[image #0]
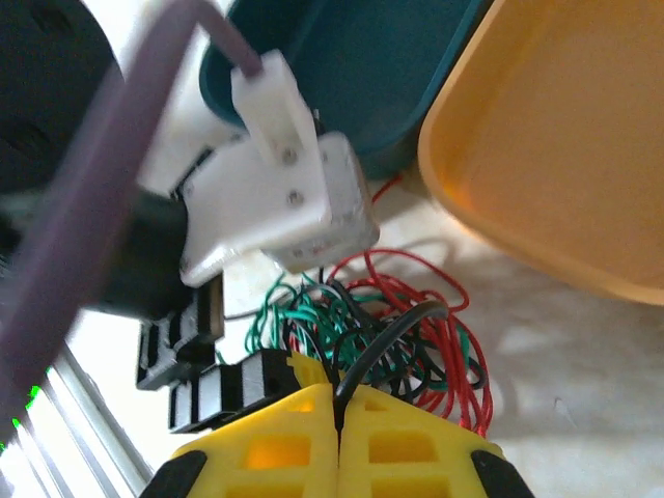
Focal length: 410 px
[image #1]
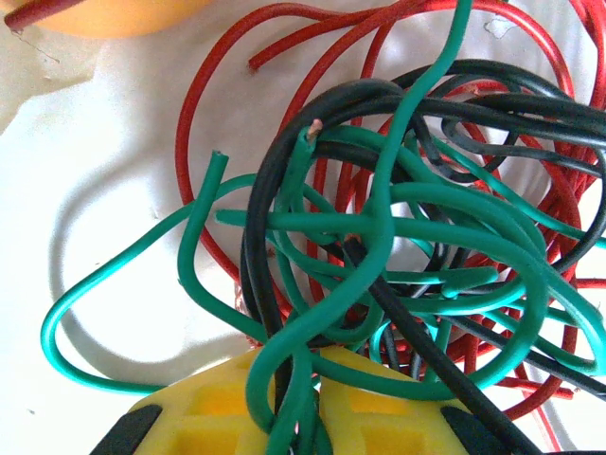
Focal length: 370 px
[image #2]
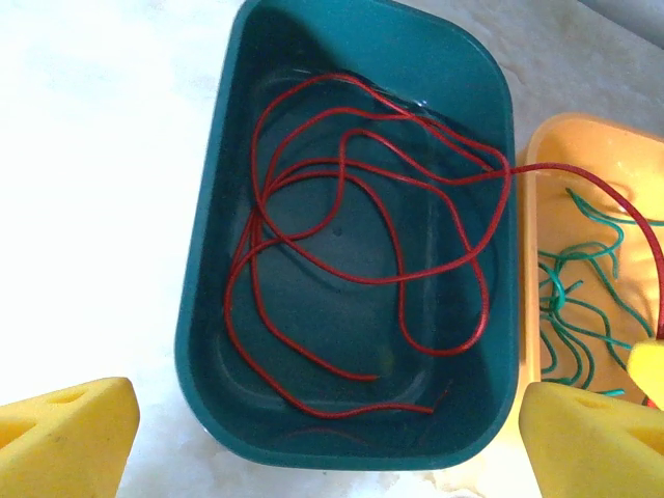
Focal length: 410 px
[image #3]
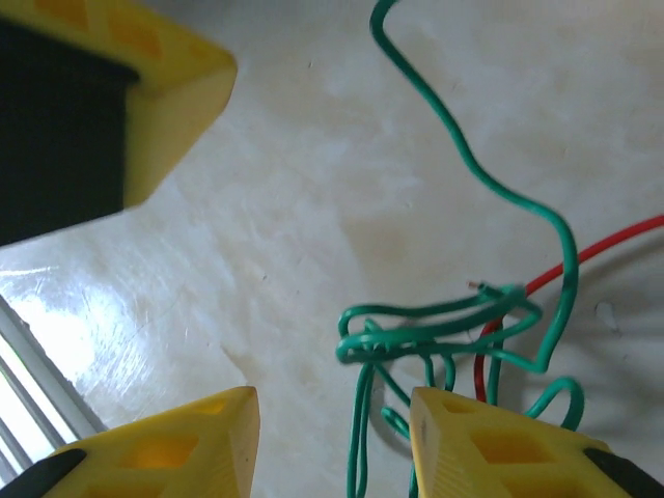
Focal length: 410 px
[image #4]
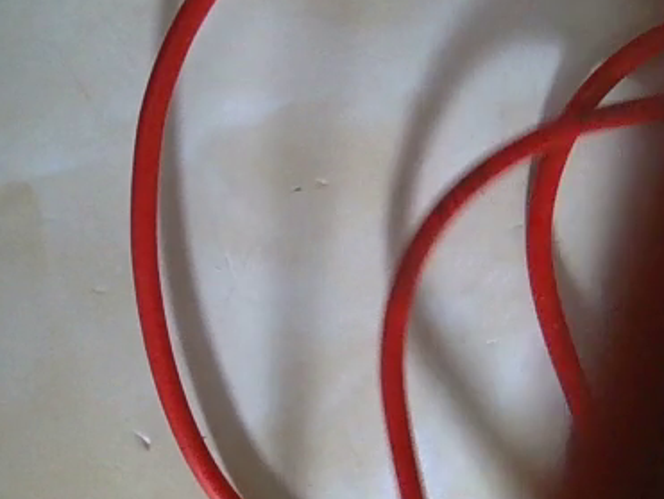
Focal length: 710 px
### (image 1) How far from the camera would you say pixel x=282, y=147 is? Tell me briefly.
Close to 7.4 centimetres.

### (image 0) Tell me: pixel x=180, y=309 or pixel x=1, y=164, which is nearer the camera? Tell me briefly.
pixel x=1, y=164

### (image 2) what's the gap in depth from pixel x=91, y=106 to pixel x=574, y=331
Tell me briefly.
Approximately 5.9 centimetres.

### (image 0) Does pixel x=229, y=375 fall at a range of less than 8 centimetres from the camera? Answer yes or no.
no

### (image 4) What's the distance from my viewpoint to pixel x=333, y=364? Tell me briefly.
It's about 9.4 centimetres away.

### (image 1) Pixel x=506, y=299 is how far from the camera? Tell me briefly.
I'd say 8.0 centimetres.

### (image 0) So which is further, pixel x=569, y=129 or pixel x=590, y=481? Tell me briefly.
Pixel x=569, y=129 is the more distant one.

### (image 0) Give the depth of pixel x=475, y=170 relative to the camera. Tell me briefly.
Maybe 26.8 centimetres.

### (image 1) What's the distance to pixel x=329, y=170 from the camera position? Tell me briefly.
It's about 11.3 centimetres away.

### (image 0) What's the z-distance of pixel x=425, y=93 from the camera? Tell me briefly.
Close to 22.3 centimetres.

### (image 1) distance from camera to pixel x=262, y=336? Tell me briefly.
Pixel x=262, y=336 sits about 7.8 centimetres away.

